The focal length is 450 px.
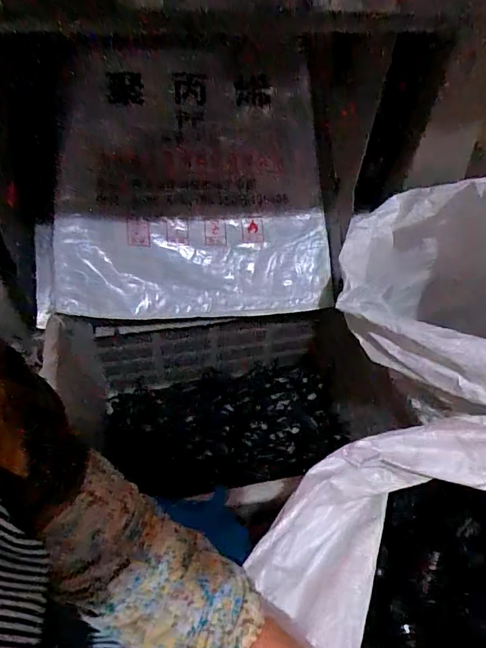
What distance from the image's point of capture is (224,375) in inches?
41.75

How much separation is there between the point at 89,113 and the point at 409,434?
2.751ft

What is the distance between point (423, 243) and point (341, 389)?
16.11 inches

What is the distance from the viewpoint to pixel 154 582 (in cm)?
37.3

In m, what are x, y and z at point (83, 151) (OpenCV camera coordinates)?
(-0.329, -0.356, 0.934)

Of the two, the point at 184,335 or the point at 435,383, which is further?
the point at 184,335

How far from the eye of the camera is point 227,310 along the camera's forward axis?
942mm

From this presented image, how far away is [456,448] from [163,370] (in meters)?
0.687

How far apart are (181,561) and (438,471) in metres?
0.281

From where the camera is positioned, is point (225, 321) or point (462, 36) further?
point (225, 321)

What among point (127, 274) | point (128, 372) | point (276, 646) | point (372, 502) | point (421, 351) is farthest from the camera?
point (128, 372)

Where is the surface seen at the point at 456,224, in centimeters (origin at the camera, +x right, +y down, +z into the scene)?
(34.4, -16.1, 73.0)

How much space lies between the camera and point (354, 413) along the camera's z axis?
1.043m

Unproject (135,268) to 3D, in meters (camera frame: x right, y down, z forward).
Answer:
(-0.220, -0.114, 0.926)

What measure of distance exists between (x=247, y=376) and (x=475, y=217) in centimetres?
58.6

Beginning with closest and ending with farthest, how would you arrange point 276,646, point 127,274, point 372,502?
point 276,646
point 372,502
point 127,274

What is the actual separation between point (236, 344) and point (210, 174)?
410 millimetres

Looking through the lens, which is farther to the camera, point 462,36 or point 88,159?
point 88,159

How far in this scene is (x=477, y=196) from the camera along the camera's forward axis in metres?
0.664

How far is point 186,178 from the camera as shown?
0.974 meters

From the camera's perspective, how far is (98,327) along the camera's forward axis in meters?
0.905

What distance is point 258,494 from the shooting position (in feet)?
2.222

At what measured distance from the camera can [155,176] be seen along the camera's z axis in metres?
0.970
